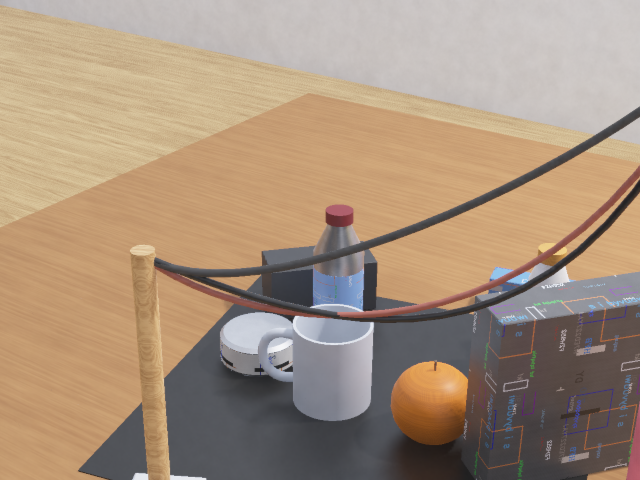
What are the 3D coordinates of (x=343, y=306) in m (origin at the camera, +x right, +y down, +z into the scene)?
(0.024, 0.068, 1.043)

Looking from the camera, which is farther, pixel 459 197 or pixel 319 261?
pixel 459 197

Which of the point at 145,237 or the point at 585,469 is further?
the point at 145,237

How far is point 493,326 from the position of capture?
0.853 metres

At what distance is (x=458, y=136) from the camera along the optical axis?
69.88 inches

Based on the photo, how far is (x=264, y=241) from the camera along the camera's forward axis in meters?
1.386

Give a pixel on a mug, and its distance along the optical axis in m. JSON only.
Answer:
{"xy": [326, 367], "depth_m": 0.986}

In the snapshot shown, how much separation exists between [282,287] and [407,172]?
50.9 cm

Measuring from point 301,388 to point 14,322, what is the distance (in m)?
0.382

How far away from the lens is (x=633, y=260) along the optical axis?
4.411 ft

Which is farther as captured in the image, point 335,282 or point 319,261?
point 335,282

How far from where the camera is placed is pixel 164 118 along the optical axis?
3.782 metres

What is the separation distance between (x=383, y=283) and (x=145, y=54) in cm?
352.6

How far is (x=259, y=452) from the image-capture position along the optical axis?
96.6cm

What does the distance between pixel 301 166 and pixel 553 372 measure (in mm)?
832

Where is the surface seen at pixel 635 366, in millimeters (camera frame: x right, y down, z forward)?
(280, 112, 901)

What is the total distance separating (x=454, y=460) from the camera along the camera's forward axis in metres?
0.958

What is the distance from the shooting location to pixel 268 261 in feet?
3.897
